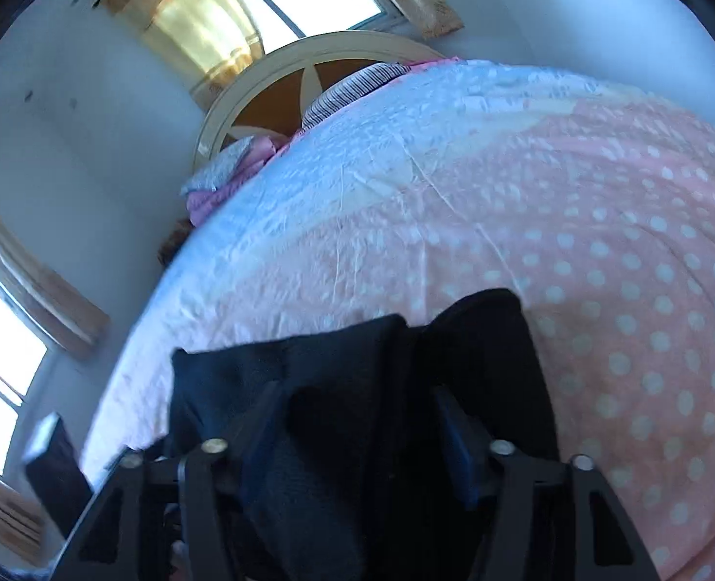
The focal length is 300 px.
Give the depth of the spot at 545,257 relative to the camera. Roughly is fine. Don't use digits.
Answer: fourteen centimetres
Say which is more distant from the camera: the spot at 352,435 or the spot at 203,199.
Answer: the spot at 203,199
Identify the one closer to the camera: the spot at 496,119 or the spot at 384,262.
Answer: the spot at 384,262
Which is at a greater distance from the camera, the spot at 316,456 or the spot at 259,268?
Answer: the spot at 259,268
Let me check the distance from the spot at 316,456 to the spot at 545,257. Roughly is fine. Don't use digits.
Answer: fifteen centimetres
